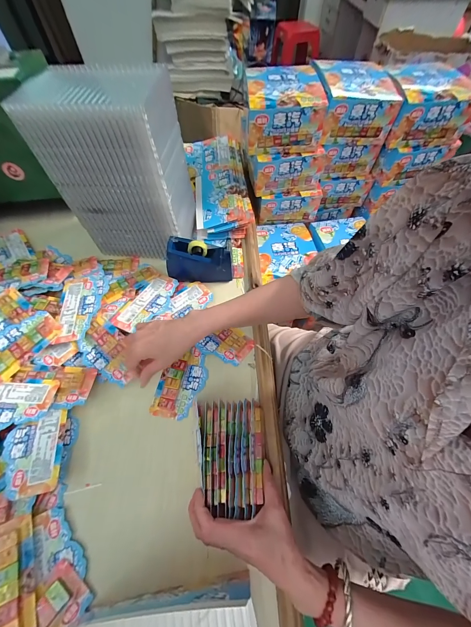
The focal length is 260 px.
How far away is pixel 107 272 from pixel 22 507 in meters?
0.415

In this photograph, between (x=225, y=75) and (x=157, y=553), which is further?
(x=225, y=75)

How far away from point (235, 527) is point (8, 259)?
67.9 centimetres

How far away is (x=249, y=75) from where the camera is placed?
53.8 centimetres

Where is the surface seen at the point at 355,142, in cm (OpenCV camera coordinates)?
(26.9, -38.2, 58.5)

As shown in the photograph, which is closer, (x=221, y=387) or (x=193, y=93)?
(x=221, y=387)

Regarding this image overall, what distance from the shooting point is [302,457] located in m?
0.401

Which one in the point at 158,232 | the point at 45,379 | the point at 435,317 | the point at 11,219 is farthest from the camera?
the point at 11,219

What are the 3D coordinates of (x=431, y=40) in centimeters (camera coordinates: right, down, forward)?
(110.8, -154.2, 147.6)

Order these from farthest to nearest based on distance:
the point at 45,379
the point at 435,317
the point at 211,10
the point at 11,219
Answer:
the point at 211,10 → the point at 11,219 → the point at 45,379 → the point at 435,317

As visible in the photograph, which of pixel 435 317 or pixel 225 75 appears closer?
pixel 435 317

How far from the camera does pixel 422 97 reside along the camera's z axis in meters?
0.514

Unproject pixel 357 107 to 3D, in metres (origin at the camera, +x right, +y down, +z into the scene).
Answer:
(0.242, -0.411, 0.520)

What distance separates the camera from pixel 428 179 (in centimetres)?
22.2

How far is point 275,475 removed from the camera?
372 millimetres

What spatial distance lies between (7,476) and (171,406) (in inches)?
9.08

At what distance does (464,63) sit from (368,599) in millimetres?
2083

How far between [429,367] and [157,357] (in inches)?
12.83

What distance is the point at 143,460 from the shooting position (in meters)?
0.403

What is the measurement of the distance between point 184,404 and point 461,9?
237.5cm

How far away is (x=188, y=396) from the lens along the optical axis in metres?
0.447

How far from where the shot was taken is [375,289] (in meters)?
0.258

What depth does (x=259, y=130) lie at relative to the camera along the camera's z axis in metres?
0.525
